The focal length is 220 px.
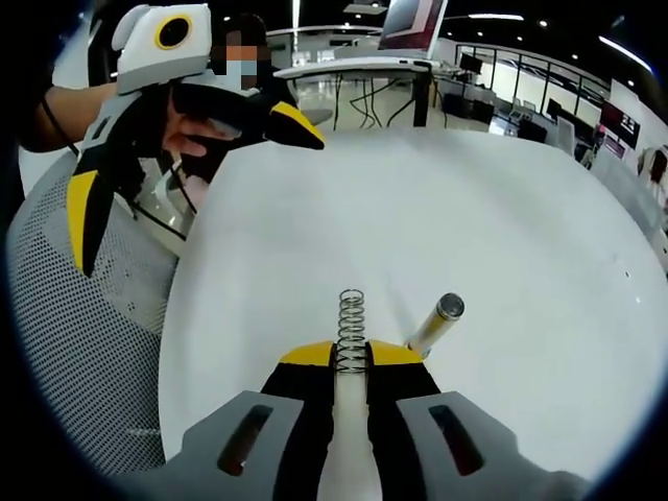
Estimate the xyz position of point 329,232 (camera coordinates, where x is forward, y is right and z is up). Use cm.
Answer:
(19.6, -1.2, 1.3)

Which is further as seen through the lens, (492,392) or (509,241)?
(509,241)

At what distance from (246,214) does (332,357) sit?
0.183m

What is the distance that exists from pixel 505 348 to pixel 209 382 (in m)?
0.200

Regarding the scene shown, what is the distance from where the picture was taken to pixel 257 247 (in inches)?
7.29

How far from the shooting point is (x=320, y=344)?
0.102 metres

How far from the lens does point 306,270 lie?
166 millimetres

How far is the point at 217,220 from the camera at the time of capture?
0.709 ft

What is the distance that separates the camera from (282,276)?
16.3 centimetres

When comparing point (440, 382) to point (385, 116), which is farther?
point (385, 116)

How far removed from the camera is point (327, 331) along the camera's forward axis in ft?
0.433

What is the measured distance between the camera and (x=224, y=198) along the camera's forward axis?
0.813 ft

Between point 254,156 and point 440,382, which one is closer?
point 440,382

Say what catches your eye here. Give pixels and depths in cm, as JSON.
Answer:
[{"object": "pin", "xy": [435, 325], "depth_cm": 8.4}, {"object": "spring", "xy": [352, 325], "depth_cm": 13.1}]

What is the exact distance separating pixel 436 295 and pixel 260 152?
1.167ft

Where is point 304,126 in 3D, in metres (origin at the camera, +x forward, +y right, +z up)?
(0.137, -0.027, 0.084)

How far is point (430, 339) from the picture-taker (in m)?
0.094

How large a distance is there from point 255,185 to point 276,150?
0.120m
